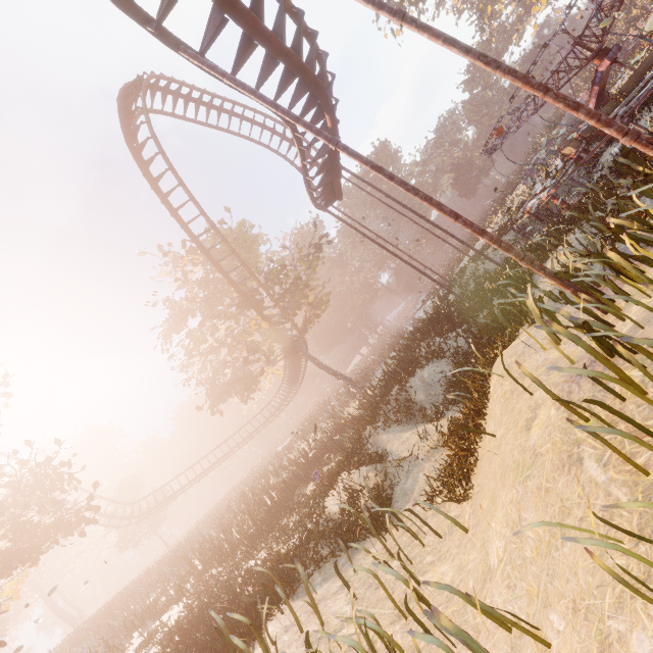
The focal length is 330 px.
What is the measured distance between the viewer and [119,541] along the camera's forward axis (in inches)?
1540

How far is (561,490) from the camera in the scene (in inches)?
130

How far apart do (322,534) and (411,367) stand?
6.79m

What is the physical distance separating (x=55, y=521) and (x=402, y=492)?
1662cm

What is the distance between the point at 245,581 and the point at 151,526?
41868 millimetres

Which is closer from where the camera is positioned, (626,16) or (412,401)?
(412,401)

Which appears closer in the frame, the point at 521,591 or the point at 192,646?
the point at 521,591

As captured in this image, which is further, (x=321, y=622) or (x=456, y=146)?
(x=456, y=146)

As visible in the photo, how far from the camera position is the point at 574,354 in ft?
15.6

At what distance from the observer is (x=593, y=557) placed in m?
2.03

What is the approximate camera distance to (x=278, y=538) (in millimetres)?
12562

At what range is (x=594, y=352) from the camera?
122 inches

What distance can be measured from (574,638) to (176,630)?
14526 millimetres

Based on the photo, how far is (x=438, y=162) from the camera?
7006cm

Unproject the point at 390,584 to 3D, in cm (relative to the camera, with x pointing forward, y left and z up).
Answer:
(591, -115, -466)

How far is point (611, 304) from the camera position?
4.79m

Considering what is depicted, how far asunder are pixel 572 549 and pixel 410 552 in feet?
13.5

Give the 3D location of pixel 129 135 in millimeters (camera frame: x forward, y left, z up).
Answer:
(17406, 10525, 10199)

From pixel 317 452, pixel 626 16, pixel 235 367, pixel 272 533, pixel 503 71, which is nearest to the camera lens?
pixel 503 71

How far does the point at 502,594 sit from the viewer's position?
3531 mm

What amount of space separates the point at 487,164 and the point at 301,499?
188 ft

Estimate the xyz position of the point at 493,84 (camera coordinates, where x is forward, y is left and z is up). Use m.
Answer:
(59.44, -30.37, 44.11)

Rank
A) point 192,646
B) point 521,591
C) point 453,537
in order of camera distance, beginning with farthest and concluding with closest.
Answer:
point 192,646 → point 453,537 → point 521,591
